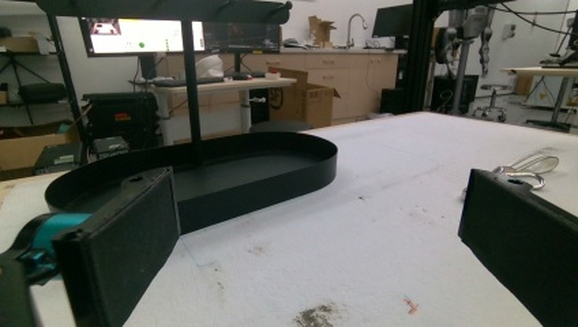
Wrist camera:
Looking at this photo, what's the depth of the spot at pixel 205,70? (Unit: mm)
1768 mm
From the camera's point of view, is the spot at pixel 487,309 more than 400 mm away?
Nope
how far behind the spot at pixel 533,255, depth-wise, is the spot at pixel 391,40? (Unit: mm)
3490 mm
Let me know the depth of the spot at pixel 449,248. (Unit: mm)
221 mm
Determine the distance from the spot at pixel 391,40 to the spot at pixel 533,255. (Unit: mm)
3983 mm
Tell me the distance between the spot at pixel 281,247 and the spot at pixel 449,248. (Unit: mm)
126 mm
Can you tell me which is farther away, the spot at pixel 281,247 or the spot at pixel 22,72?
The spot at pixel 22,72
